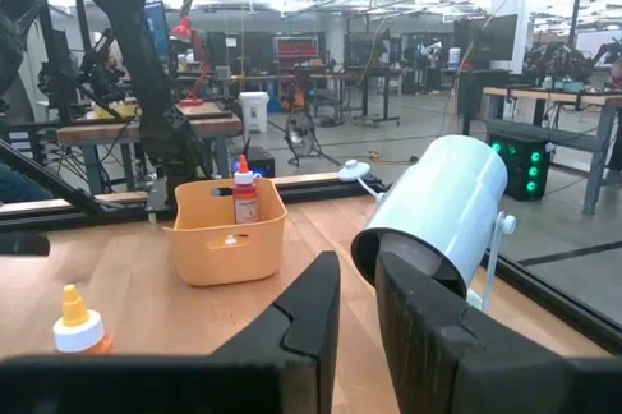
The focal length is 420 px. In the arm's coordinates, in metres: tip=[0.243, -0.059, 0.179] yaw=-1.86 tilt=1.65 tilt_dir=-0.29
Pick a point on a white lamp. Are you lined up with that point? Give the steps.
White lamp: pixel (438, 220)
Spot straight below the gripper: below the picture
Error right in the picture ≈ 0.083 m
Error up in the picture ≈ 0.225 m
Picture right, in the arm's axes = (cos(yaw), sin(yaw)) = (cos(-1.86), sin(-1.86)) = (-0.285, -0.958)
Picture up, in the arm's axes = (-sin(yaw), cos(yaw)) = (0.958, -0.285)
Move = error right × picture right + error up × picture up = 0.083 × (-0.285, -0.958) + 0.225 × (0.958, -0.285) = (0.192, -0.144) m
Goal = tip + move = (0.243, -0.059) + (0.192, -0.144) = (0.435, -0.203) m
Distance to move = √(0.192² + (-0.144)²) = 0.240 m
Lined up (within 0.02 m)? 0.240 ≥ 0.02, so no
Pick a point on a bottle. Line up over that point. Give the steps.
Bottle: pixel (81, 336)
Spot straight below the gripper: below the picture
Error right in the picture ≈ -0.160 m
Error up in the picture ≈ 0.120 m
Picture right, in the arm's axes = (cos(yaw), sin(yaw)) = (cos(-1.86), sin(-1.86)) = (-0.285, -0.958)
Picture up, in the arm's axes = (-sin(yaw), cos(yaw)) = (0.958, -0.285)
Move = error right × picture right + error up × picture up = -0.160 × (-0.285, -0.958) + 0.120 × (0.958, -0.285) = (0.161, 0.119) m
Goal = tip + move = (0.243, -0.059) + (0.161, 0.119) = (0.404, 0.060) m
Distance to move = √(0.161² + 0.119²) = 0.200 m
Lined up to begin with (within 0.02 m)? 0.200 ≥ 0.02, so no
